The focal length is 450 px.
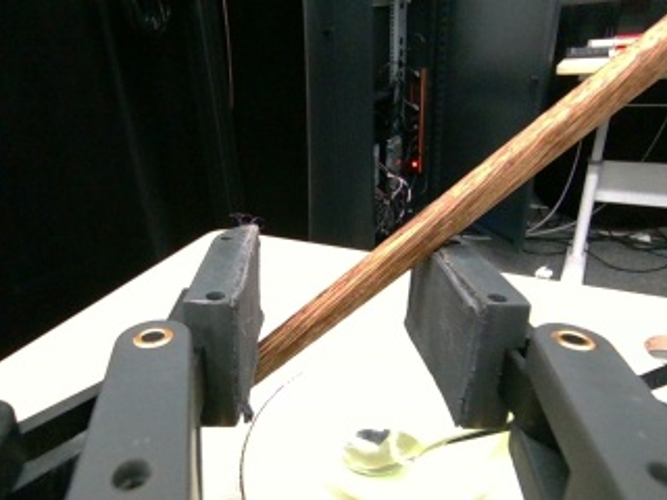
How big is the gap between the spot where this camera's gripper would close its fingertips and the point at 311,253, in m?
0.472

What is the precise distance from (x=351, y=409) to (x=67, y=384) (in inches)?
10.23

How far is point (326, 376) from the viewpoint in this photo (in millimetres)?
341

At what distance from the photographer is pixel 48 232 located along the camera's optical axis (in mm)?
1085

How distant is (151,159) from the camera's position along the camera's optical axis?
50.93 inches

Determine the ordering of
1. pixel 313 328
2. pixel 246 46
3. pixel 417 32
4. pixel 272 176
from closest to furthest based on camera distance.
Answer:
pixel 313 328, pixel 246 46, pixel 272 176, pixel 417 32

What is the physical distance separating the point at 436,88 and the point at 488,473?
1.817 metres

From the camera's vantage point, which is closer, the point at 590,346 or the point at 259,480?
the point at 590,346

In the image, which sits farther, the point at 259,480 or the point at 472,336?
the point at 259,480

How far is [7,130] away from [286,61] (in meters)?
0.731

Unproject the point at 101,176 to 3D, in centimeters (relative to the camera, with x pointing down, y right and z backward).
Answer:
(-20.1, -62.9, -117.7)

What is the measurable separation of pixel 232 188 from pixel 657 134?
4.804ft

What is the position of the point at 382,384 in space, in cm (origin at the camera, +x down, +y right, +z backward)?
(9.0, 3.2, -30.6)

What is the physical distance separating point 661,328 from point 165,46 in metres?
1.303

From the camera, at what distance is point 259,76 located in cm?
133.2

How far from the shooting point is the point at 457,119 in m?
1.793

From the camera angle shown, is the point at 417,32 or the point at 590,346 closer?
the point at 590,346

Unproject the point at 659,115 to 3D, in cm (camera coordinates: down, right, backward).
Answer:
(-45.5, 109.8, -161.0)

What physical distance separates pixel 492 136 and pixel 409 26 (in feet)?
1.888

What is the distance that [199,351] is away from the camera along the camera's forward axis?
0.233ft

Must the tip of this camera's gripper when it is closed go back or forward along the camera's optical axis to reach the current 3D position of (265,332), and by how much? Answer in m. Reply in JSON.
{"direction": "forward", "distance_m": 0.325}

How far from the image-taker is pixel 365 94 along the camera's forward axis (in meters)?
1.448

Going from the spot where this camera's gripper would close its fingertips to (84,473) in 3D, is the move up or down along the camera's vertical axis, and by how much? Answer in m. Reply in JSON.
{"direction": "down", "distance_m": 0.016}

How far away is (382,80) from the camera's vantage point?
5.966ft

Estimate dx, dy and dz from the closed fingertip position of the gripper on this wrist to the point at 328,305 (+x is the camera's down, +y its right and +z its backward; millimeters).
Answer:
(6, -1, 9)

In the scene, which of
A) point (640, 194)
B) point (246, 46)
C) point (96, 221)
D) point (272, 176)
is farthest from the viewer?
point (640, 194)

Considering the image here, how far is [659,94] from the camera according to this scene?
1.557 m
